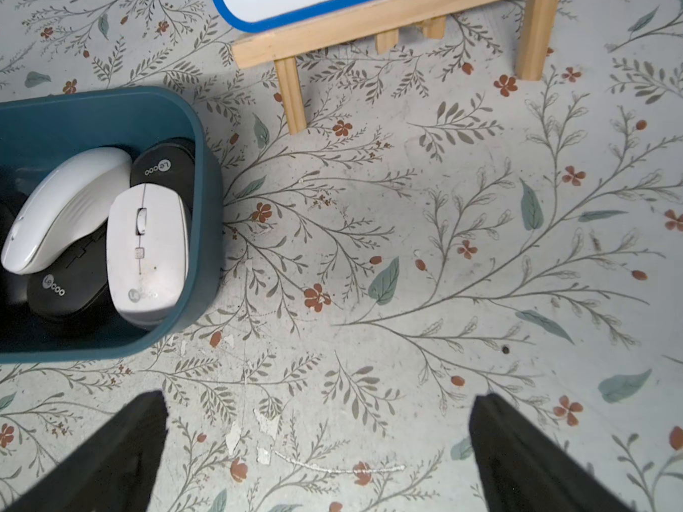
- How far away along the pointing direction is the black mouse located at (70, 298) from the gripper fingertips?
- 11.9 cm.
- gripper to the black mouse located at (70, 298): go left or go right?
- Left.
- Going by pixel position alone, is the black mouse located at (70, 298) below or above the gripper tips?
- Above.
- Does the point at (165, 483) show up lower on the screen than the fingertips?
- Yes.
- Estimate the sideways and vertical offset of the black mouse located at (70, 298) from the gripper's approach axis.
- Left 17.2 cm and down 6.0 cm.
